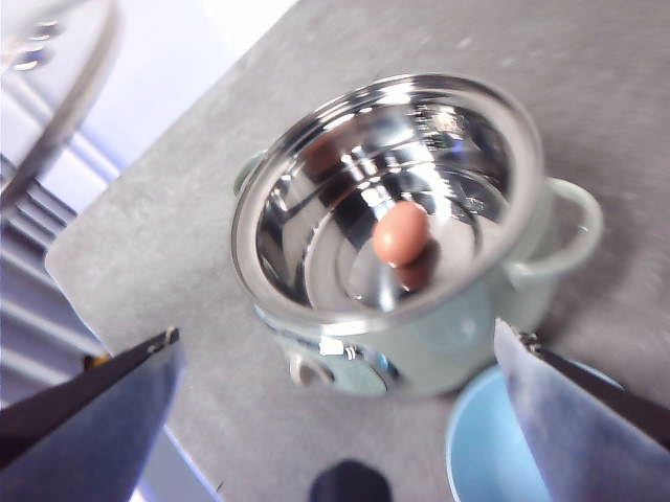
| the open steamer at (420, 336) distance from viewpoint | 285 mm. |
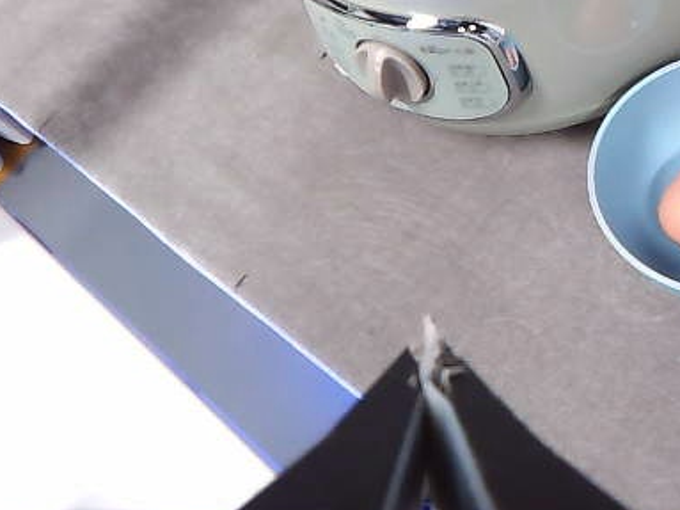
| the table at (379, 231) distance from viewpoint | 447 mm. |
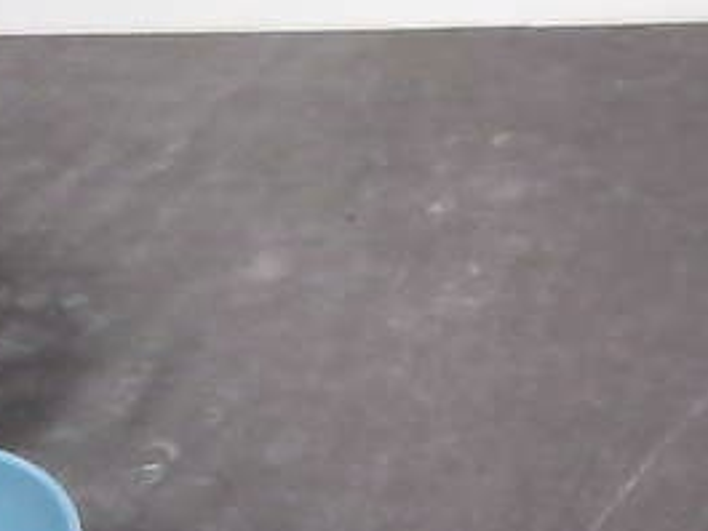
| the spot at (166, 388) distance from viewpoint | 424 mm. |
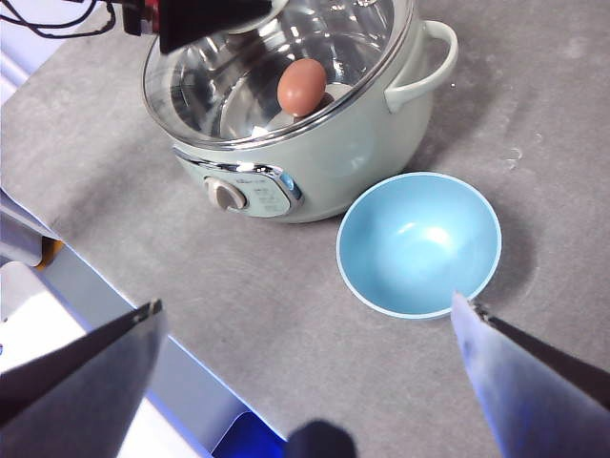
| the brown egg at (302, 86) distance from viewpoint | 393 mm. |
